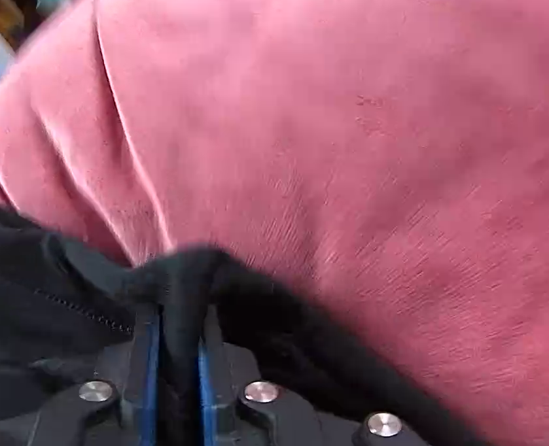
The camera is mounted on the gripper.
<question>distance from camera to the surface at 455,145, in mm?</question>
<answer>120 mm</answer>
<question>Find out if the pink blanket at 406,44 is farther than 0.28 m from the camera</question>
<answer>no</answer>
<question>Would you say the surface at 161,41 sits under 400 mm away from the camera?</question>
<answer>yes</answer>
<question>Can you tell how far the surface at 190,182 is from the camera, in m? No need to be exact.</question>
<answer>0.14 m</answer>
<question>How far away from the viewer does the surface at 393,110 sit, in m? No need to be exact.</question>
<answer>0.13 m</answer>
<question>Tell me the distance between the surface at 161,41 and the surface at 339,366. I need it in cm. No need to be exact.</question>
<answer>15 cm</answer>
